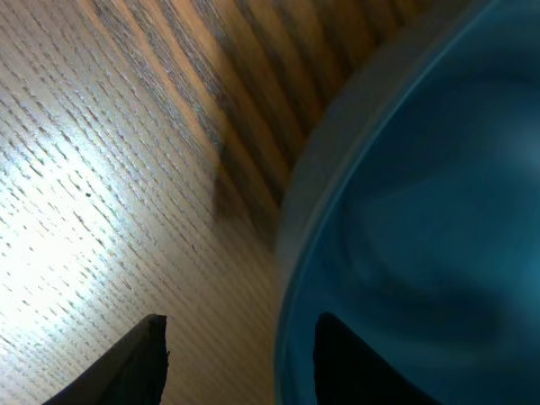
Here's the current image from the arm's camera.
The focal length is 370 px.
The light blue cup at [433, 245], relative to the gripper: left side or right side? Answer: right
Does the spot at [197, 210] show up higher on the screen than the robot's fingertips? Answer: yes
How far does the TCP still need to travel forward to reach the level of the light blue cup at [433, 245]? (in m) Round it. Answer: 0.05
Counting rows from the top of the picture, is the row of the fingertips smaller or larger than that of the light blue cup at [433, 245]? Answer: larger
